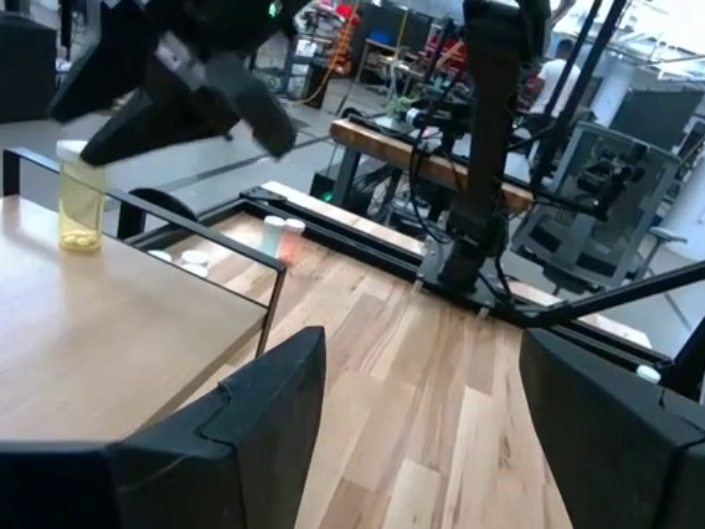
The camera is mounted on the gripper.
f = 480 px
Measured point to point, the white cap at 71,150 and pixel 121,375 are 13.3 cm apart.
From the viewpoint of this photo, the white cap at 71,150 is 27.6 cm away.
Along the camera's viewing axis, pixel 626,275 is 200.9 cm out.
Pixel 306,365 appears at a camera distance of 8.6 cm.
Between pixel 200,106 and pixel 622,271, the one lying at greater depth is pixel 622,271.
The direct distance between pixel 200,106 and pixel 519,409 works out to 44.9 cm.
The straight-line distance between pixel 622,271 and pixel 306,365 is 214.4 cm.
